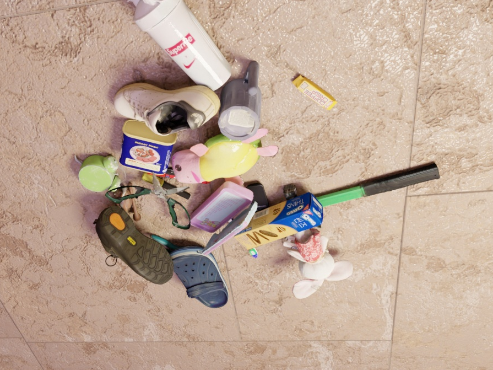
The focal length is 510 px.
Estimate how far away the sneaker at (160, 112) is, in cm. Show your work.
Edge pixels: (114, 104), (219, 109)
Actual span parallel to the image plane ~ 20.6 cm
Span in pixels = sqrt((219 - 114)**2 + (109 - 104)**2) = 105 px
Depth = focal length * actual span / span in pixels = 510 * 20.6 / 105 = 100.1 cm
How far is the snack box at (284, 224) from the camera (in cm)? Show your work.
Edge pixels: (234, 237), (322, 205)
Actual span parallel to the image plane ~ 21.3 cm
Span in pixels = sqrt((322 - 234)**2 + (237 - 205)**2) = 94 px
Depth = focal length * actual span / span in pixels = 510 * 21.3 / 94 = 115.6 cm
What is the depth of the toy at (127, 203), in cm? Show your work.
Edge pixels: (120, 190), (140, 219)
Actual span parallel to the image plane ~ 8.6 cm
Span in pixels = sqrt((140 - 120)**2 + (219 - 190)**2) = 35 px
Depth = focal length * actual span / span in pixels = 510 * 8.6 / 35 = 125.3 cm
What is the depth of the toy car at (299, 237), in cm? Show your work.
Edge pixels: (284, 239), (327, 240)
Actual span parallel to the image plane ~ 10.5 cm
Span in pixels = sqrt((327 - 284)**2 + (240 - 239)**2) = 43 px
Depth = focal length * actual span / span in pixels = 510 * 10.5 / 43 = 124.5 cm
